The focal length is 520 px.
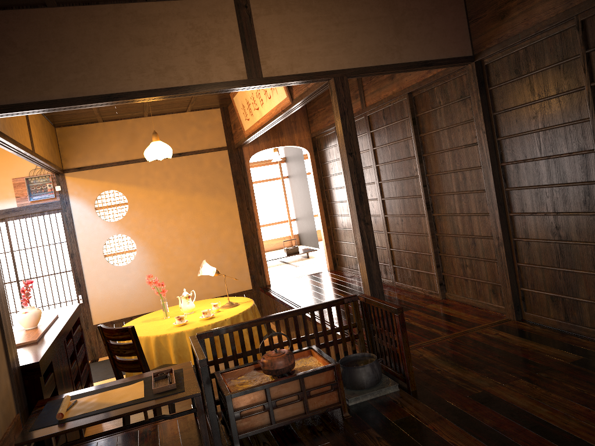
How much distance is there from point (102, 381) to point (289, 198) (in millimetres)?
11046

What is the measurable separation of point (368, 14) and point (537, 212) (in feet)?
6.04

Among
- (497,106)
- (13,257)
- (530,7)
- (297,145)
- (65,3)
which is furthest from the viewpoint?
(297,145)

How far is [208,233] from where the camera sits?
715cm

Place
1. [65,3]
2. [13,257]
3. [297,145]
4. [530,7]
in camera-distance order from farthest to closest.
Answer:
[297,145] → [13,257] → [530,7] → [65,3]

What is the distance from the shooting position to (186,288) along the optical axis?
7.05 m

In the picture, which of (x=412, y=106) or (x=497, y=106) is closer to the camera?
(x=497, y=106)

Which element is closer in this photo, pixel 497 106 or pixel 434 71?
pixel 497 106

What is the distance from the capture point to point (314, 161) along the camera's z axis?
7.62 m

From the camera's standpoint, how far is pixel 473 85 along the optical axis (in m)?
3.94

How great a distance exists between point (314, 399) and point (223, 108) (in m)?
5.18

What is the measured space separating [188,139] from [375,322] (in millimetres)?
4554

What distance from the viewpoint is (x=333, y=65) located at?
3564 mm

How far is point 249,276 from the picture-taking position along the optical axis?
731 centimetres

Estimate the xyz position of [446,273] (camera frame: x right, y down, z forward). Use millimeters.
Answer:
(1419, 620, 4902)

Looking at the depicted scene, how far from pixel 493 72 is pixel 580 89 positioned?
812mm

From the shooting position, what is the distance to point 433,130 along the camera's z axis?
15.3 ft

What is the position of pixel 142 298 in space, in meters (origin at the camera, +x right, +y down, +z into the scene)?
(-2.07, 1.20, 6.88)

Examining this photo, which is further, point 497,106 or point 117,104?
point 497,106

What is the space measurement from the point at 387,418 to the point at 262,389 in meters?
0.68

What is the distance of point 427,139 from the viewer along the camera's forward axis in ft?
15.8

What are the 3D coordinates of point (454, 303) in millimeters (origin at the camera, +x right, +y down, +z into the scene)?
(1442, 878, 4743)

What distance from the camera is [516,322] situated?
12.8ft
